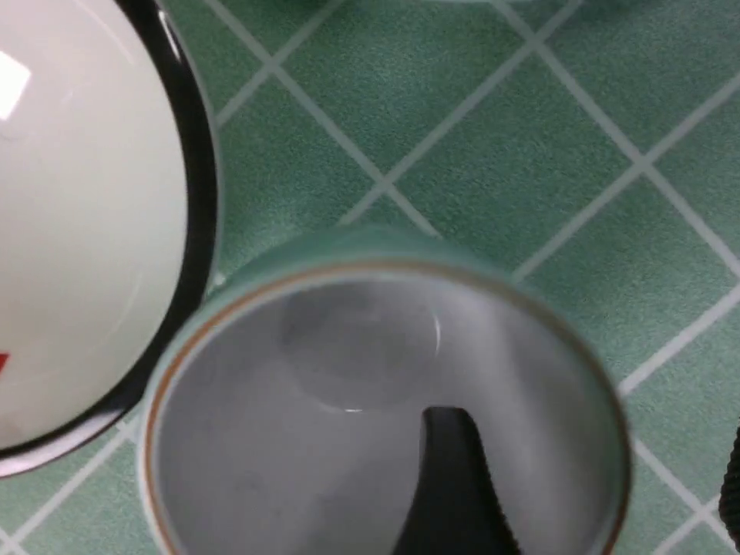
(1) the spot at pixel 401,443 further from lens than the spot at pixel 724,461
(yes/no)
Solution: yes
(2) The spot at pixel 48,216 — depth? I need it in inches.
Solution: It's roughly 6.0 inches from the lens.
(3) Estimate the camera's range to the spot at pixel 354,385. I need it in inches.
Solution: Looks like 6.9 inches.
(4) Please identify which of the spot at pixel 168,158 and the spot at pixel 12,233 is nearest the camera.
Solution: The spot at pixel 168,158 is closer to the camera.
(5) Depth to the spot at pixel 417,37, please. I need it in inches.
Solution: Depth: 6.5 inches.
